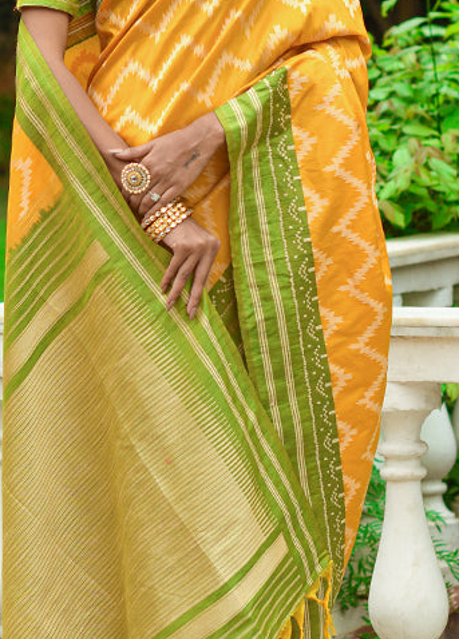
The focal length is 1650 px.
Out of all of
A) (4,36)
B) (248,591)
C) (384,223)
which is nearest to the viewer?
(248,591)

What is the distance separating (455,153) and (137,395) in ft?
6.19

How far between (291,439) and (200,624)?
0.31m

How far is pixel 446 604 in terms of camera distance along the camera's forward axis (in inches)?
119

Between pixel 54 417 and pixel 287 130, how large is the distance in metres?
0.58

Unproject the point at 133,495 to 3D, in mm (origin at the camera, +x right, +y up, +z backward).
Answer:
(-144, -262, -2474)

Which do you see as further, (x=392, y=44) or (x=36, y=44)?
(x=392, y=44)

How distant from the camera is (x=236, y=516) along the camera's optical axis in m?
2.44

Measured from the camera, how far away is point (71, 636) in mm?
2594

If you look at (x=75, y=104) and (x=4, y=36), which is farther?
(x=4, y=36)

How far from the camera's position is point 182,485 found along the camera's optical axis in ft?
8.01

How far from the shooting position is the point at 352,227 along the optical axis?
99.1 inches

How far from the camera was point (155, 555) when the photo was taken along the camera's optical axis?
2.46 meters

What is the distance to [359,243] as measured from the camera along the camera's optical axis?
2.52 m

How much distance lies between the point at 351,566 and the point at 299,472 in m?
1.21

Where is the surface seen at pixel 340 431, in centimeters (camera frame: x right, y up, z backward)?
(17, -17, -256)

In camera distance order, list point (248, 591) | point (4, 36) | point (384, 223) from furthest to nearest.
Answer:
point (4, 36) > point (384, 223) > point (248, 591)

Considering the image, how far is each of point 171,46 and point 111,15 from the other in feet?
0.41

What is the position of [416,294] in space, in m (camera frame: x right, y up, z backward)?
(0.44, 0.06, -3.93)

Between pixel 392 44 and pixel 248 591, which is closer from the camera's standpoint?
pixel 248 591

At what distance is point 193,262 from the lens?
2.45 meters

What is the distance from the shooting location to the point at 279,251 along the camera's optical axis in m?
2.49

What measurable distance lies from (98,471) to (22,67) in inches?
25.2
